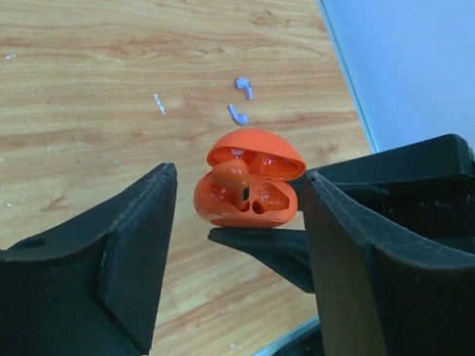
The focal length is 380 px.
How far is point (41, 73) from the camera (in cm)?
37.8
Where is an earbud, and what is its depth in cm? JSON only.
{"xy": [229, 175], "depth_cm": 16.5}
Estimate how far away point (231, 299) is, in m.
0.42
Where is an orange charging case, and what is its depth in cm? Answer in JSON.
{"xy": [245, 191], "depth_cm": 16.8}
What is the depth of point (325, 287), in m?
0.11
